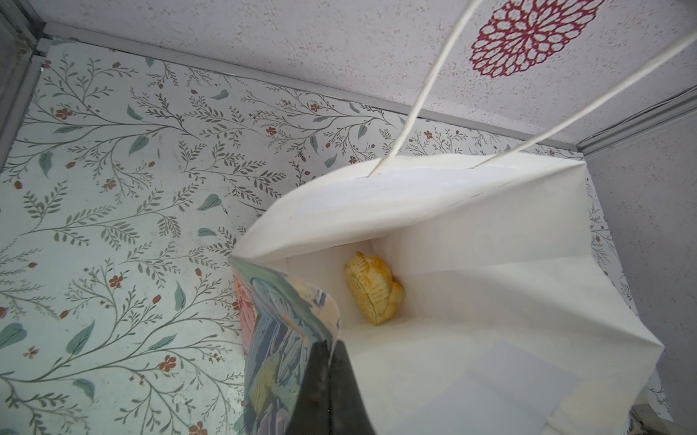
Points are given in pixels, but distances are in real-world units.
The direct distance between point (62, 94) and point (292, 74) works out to 32.4 centimeters.
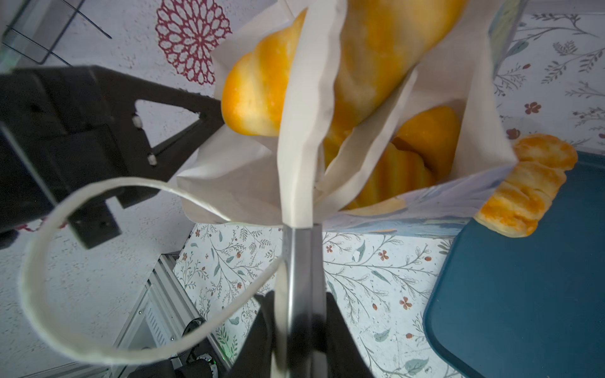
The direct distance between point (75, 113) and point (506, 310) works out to 38.8 centimeters.
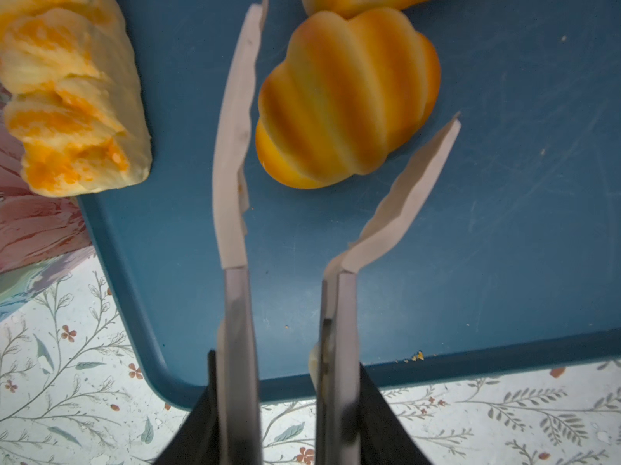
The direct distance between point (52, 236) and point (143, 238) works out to 4.8 centimeters.
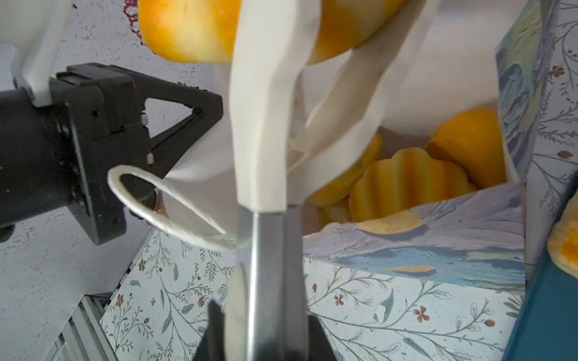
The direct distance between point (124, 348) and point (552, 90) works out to 65.2 centimeters.
